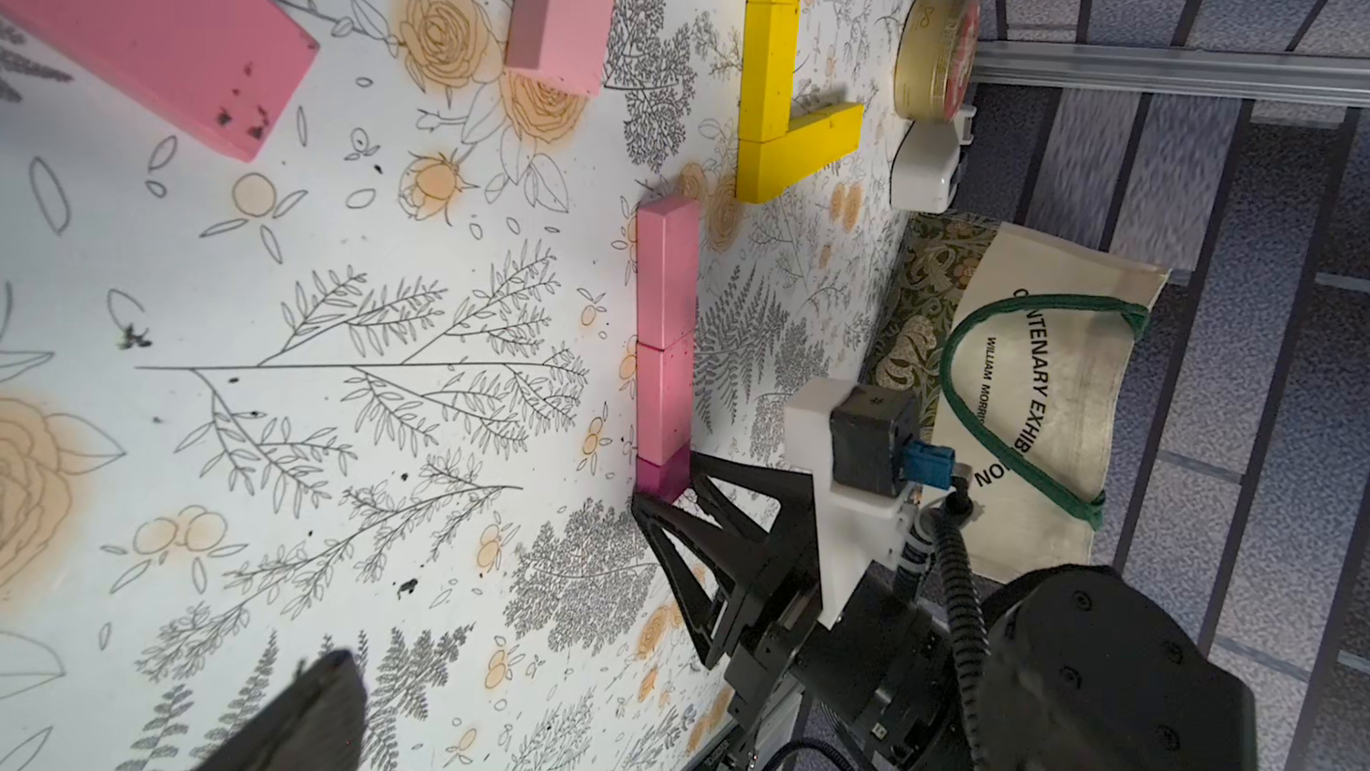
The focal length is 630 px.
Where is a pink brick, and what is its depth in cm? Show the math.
Pixel: (670, 216)
Edge pixels: (668, 197), (668, 346)
Span in pixels = 346 - 197 = 149 px
Physical span: about 6.2 cm
Depth = focal length * physical span / span in pixels = 630 * 6.2 / 149 = 26.2 cm
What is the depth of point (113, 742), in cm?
14.7
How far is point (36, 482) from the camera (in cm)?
12.4
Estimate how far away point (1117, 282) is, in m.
0.553
